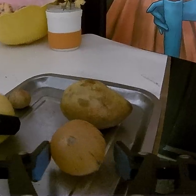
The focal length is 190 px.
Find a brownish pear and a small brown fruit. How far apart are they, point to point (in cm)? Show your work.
Brownish pear: pixel (95, 104), depth ≈ 18.0 cm
Small brown fruit: pixel (19, 99), depth ≈ 23.9 cm
Offset in the image plane ≈ 9.4 cm
Depth offset = 23.9 − 18.0 = 5.9 cm
Total distance = √(offset in the image plane² + depth offset²) = √(9.4² + 5.9²) = 11.1 cm
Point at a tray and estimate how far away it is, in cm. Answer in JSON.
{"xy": [143, 98], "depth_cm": 24.1}
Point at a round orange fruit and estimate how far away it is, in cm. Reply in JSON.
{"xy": [77, 148], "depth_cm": 12.2}
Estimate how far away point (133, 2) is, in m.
0.621
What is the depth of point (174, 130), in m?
0.835
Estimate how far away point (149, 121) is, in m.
0.197
